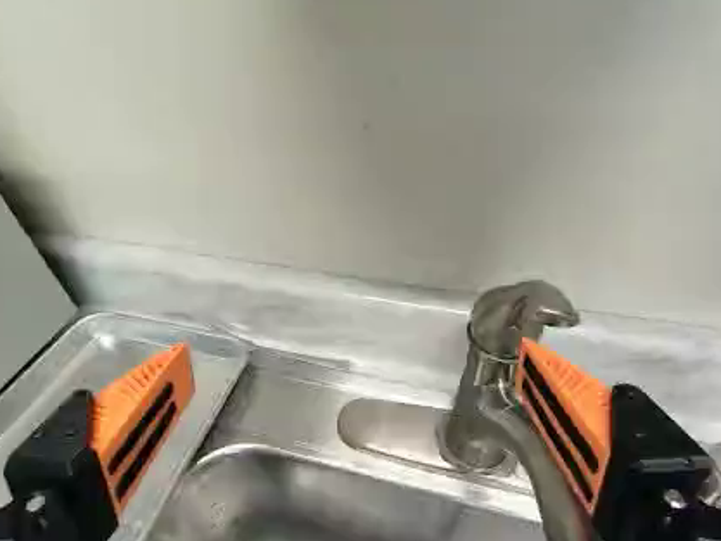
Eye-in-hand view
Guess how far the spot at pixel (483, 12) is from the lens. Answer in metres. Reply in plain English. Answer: In camera coordinates, the spot at pixel (483, 12) has a depth of 0.263 m.
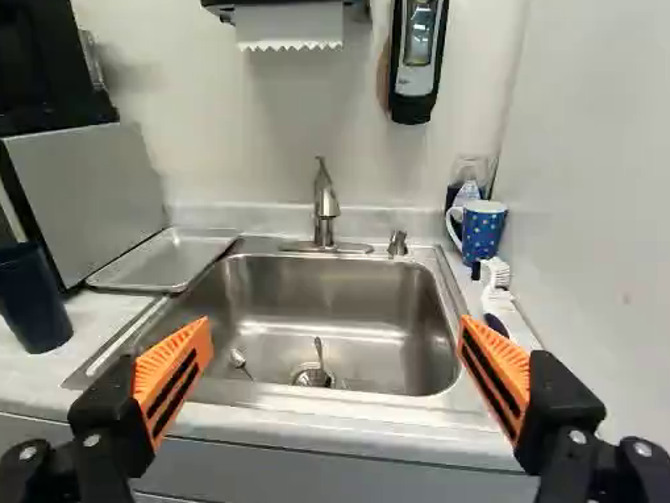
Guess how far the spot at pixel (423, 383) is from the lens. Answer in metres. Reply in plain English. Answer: In camera coordinates, the spot at pixel (423, 383) has a depth of 0.646 m.
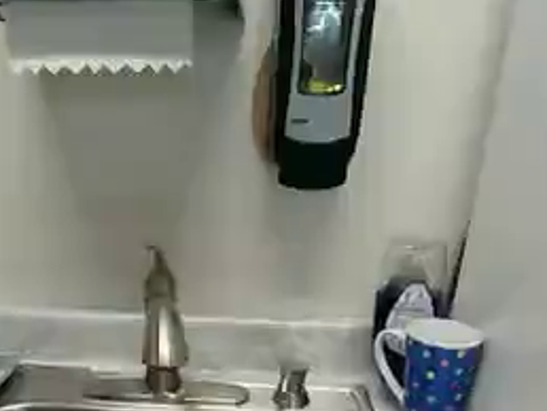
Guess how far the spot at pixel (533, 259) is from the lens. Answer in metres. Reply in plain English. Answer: In camera coordinates, the spot at pixel (533, 259) has a depth of 0.584 m.
